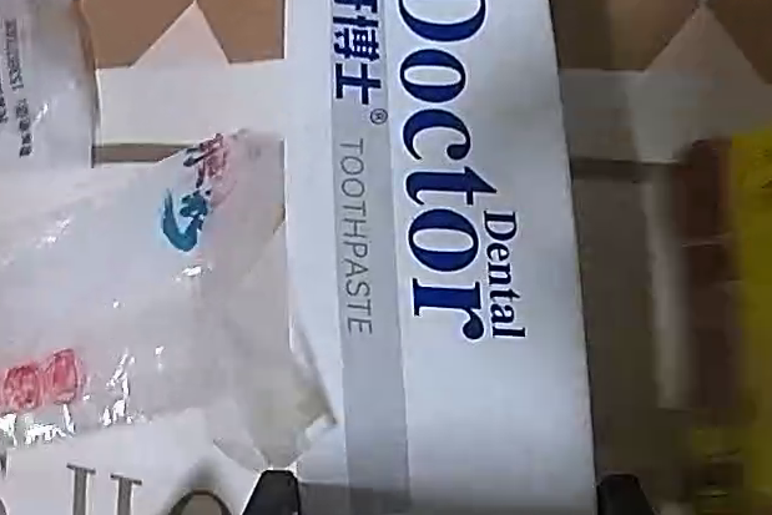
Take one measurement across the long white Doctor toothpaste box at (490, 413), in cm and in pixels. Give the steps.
Actual span ≈ 3.8 cm
Edge pixels: (336, 425), (588, 407)
Apparent span = √((588 - 336)² + (425 - 407)²) = 253 px
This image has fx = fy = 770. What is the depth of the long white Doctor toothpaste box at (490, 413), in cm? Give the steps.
Depth = focal length · actual span / apparent span = 770 · 3.8 / 253 = 11.6 cm
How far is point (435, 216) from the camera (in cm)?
11.7
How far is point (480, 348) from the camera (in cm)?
11.4
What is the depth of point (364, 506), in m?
0.11
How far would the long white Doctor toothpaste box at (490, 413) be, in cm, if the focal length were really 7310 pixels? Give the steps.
Depth = focal length · actual span / apparent span = 7310 · 3.8 / 253 = 109.8 cm
